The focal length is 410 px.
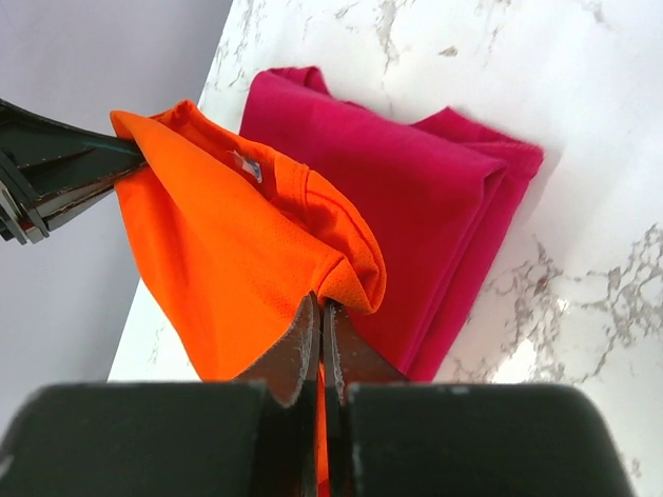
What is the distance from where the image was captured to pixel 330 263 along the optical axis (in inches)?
5.64

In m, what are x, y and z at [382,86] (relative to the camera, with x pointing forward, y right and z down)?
(0.276, 0.034, -0.109)

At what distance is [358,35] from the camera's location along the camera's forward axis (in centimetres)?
29.6

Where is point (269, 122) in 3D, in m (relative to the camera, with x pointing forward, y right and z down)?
(0.304, -0.046, -0.093)

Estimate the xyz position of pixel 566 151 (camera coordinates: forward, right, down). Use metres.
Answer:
(0.195, 0.112, -0.046)

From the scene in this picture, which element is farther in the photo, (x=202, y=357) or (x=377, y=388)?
(x=202, y=357)

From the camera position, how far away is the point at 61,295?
1.708 feet

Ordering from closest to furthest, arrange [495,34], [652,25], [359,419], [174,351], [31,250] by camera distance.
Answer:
[359,419], [652,25], [495,34], [174,351], [31,250]

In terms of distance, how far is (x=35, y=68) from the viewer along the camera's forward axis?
394 mm

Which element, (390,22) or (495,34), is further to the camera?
(390,22)

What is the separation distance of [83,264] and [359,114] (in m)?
0.441

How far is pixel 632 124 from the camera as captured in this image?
178 millimetres

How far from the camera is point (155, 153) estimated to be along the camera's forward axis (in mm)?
231

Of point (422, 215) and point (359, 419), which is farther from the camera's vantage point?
point (422, 215)

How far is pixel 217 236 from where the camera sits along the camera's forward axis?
193 millimetres

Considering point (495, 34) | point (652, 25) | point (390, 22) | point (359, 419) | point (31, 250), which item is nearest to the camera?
point (359, 419)

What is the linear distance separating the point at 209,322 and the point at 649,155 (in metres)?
0.218

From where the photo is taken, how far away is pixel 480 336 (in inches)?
8.42

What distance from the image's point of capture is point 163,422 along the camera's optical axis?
0.032 meters

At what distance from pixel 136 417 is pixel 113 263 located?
22.73 inches

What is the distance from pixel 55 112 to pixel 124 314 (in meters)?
0.292

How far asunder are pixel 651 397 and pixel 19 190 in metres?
0.324

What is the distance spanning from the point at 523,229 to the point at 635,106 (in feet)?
0.225
